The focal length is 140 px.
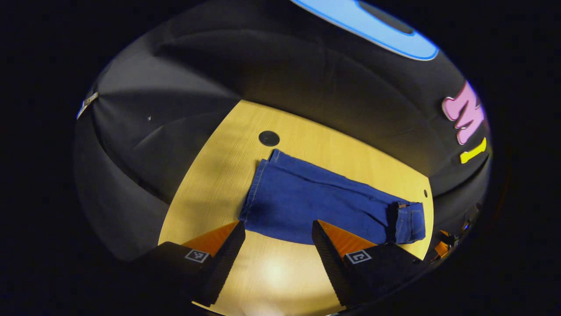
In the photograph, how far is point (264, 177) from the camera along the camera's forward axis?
0.962ft

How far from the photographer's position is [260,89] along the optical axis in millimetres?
337

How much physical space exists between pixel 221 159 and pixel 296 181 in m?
0.175

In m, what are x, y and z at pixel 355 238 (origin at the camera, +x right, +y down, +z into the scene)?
(0.062, 0.076, 0.093)

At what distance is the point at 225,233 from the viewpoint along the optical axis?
10.9 cm

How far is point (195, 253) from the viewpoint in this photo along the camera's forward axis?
2.44 inches

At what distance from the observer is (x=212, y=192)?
0.249 m

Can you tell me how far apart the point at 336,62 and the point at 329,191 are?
31.7 cm

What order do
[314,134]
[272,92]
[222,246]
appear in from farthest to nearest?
[314,134] → [272,92] → [222,246]

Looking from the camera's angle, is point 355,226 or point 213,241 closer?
point 213,241

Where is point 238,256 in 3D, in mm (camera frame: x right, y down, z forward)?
(-81, 195, 190)

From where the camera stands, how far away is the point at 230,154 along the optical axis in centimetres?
30.9

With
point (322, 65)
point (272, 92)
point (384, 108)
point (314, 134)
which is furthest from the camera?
point (314, 134)

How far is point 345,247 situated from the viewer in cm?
8.3

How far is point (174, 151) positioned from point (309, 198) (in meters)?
0.434

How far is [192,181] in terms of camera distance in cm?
24.7

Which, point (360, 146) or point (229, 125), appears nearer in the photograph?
point (229, 125)

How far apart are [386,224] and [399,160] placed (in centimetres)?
36.1

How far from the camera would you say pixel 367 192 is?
339mm

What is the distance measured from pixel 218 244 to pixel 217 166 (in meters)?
0.226

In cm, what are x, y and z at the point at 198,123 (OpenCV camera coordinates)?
(-27.9, -14.2, 39.1)

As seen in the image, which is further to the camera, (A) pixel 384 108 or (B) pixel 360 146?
(B) pixel 360 146

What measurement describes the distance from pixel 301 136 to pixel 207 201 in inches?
11.96
